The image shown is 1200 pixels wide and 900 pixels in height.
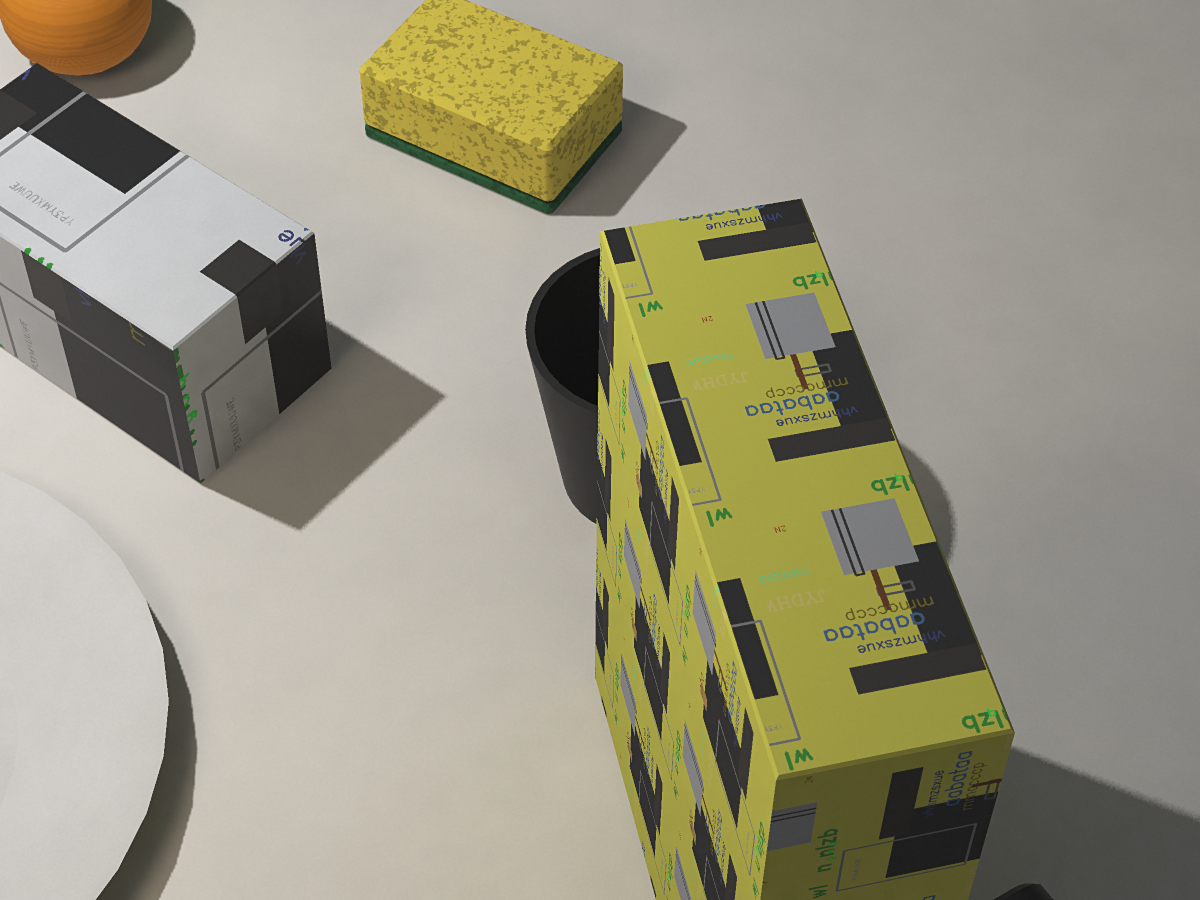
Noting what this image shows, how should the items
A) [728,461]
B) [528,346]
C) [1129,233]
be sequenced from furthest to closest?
1. [1129,233]
2. [528,346]
3. [728,461]

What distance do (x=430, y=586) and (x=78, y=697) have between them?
0.407ft

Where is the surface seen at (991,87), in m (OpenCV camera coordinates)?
(0.162, -0.150, 0.960)

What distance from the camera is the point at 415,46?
91.7cm

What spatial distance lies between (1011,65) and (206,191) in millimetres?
352

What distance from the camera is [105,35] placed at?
927 millimetres

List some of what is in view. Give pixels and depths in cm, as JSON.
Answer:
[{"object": "sponge", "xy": [493, 101], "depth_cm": 89.8}]

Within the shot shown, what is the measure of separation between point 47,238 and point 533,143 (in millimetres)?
191

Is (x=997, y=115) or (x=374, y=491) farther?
(x=997, y=115)

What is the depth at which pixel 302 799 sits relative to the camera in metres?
0.749

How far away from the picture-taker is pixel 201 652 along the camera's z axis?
0.783 m

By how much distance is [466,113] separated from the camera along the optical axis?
2.937 feet

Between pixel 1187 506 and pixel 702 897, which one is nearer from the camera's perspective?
pixel 702 897

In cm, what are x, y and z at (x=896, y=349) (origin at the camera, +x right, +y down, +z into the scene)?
(11.1, -3.8, 87.0)

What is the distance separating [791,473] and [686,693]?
76 millimetres

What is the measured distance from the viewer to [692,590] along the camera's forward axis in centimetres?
56.8

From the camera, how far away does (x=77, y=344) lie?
2.686 feet

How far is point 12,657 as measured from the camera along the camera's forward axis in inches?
30.51
